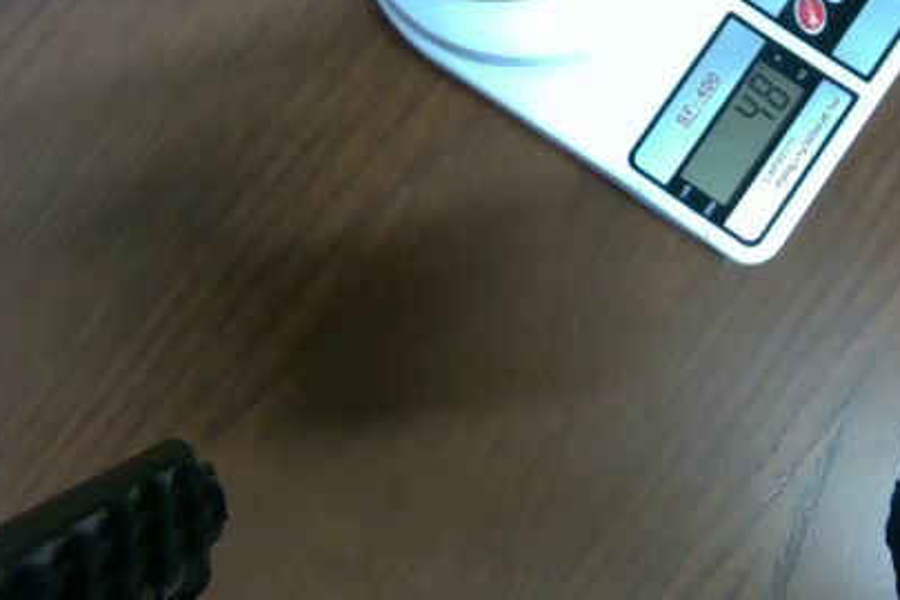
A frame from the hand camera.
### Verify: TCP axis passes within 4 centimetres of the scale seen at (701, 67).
no

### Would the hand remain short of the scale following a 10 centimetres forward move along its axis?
yes

